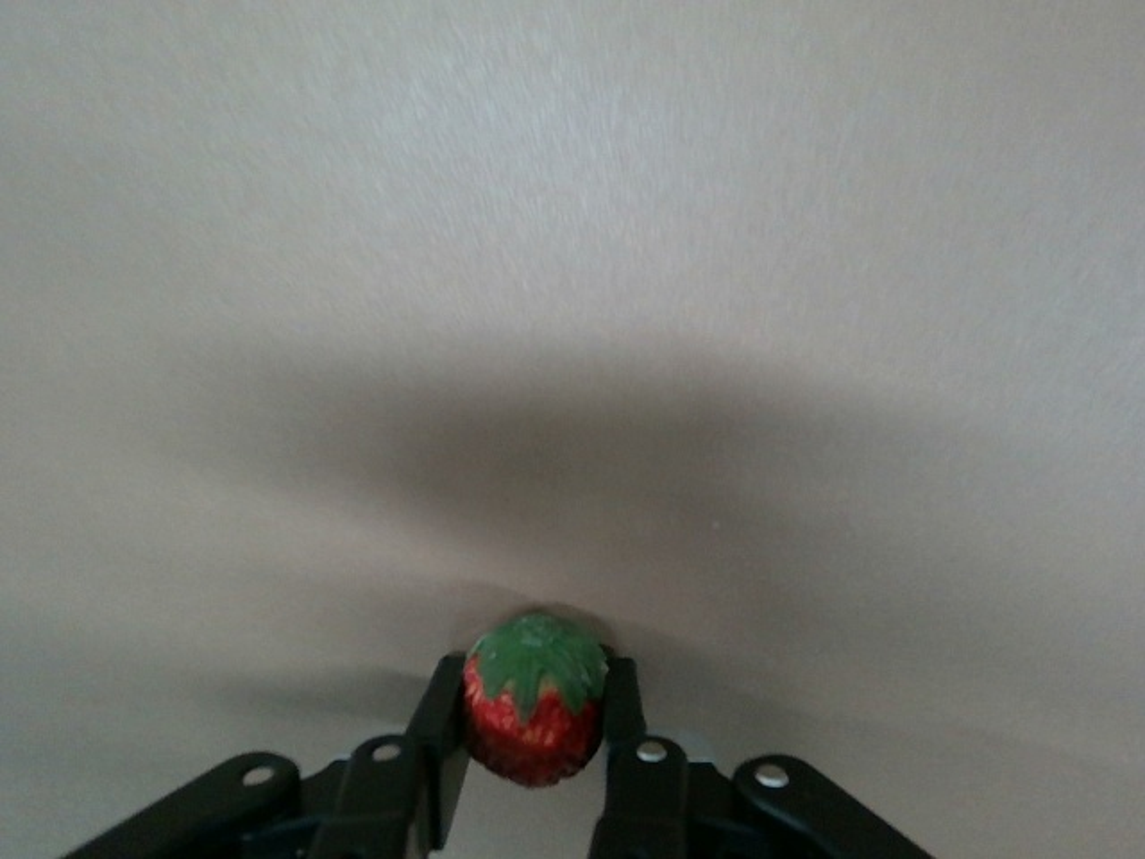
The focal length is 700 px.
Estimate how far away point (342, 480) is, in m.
0.145
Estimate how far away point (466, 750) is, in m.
0.147
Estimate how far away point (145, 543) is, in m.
0.149
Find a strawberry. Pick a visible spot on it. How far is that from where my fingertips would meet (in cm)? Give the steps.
Where the fingertips would meet: at (534, 699), depth ≈ 16.4 cm
Strawberry: at (534, 671), depth ≈ 13.5 cm
Ahead = object depth - fingertip depth = 13.5 - 16.4 = -2.9 cm
Right of the fingertips ≈ 0.2 cm
Down from the fingertips ≈ -1.7 cm
Total distance = sqrt(ahead^2 + right^2 + down^2) = sqrt((-2.9)^2 + 0.2^2 + (-1.7)^2) = 3.4 cm
